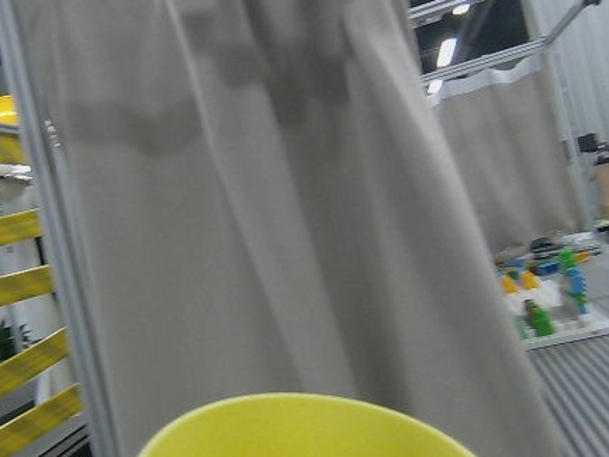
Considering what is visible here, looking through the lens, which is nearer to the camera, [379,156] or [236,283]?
[379,156]

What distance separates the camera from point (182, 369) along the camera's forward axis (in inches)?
33.35

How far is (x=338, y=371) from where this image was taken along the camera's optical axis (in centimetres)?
74.9

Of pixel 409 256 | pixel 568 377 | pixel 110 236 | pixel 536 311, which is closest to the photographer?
pixel 409 256

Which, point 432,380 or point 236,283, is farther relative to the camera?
point 236,283

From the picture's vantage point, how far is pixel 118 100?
2.757 feet

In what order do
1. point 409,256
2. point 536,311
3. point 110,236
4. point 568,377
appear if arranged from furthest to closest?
point 536,311
point 568,377
point 110,236
point 409,256

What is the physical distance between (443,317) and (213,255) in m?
0.305

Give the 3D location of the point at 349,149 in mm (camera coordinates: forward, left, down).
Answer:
(762, -51, -91)

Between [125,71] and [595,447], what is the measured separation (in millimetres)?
852

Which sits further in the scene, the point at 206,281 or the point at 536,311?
the point at 536,311

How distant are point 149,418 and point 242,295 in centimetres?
19.9

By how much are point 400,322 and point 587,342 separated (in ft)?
3.030

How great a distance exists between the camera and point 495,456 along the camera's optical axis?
72.5 cm

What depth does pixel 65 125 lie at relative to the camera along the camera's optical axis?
2.726 ft

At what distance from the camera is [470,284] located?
70.5 cm

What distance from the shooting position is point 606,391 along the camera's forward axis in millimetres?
1181

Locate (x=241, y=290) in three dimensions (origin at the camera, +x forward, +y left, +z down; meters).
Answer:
(0.840, 0.082, 0.080)

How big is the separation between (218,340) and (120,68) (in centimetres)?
38.2

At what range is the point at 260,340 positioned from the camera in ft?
2.741

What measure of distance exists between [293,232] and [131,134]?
26.7cm

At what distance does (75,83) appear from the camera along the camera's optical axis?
83.0 centimetres

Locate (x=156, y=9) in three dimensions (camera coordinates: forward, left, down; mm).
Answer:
(837, 191, -284)
